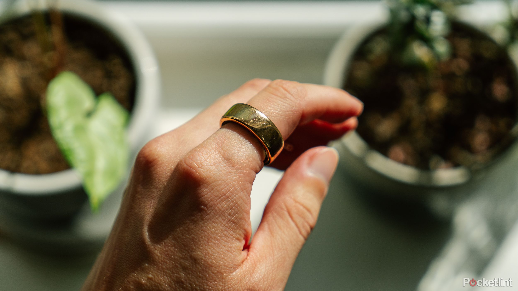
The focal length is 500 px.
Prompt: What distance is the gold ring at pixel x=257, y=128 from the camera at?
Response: 177 millimeters or so.

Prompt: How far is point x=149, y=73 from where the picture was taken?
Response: Somewhere near 241 millimeters.

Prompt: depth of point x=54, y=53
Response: Somewhere near 238 millimeters.

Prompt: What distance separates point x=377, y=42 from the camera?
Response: Roughly 261 millimeters.

